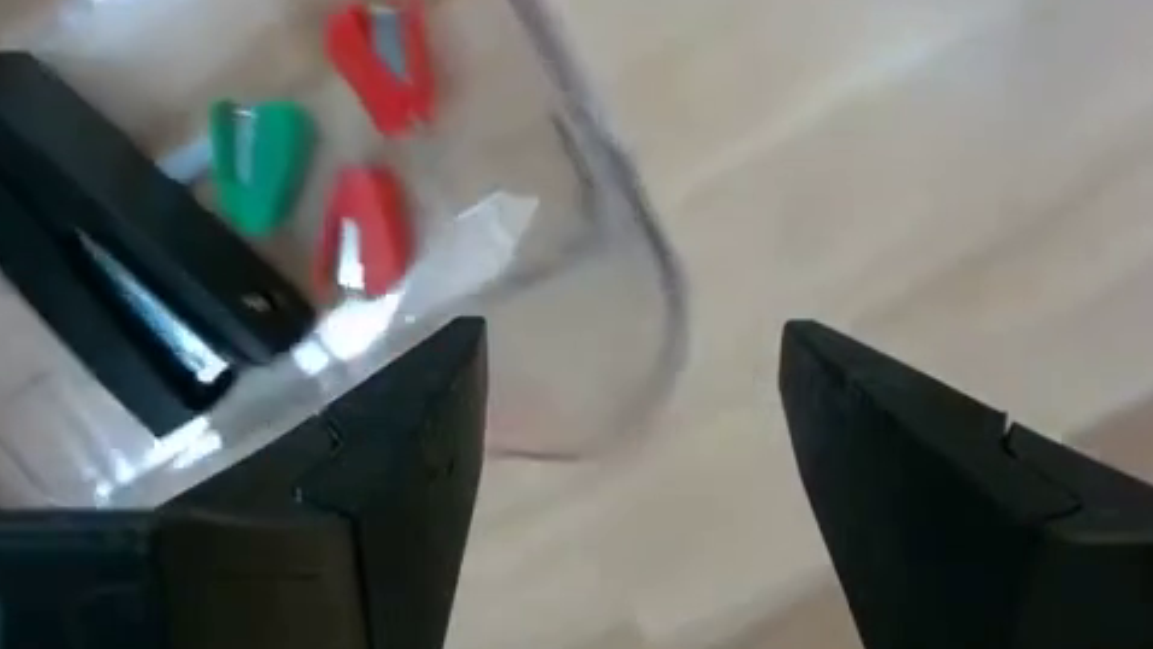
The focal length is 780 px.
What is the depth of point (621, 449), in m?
0.262
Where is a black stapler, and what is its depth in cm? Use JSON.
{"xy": [160, 297], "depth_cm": 22.8}
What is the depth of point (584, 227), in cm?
24.6
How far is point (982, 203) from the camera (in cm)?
23.8
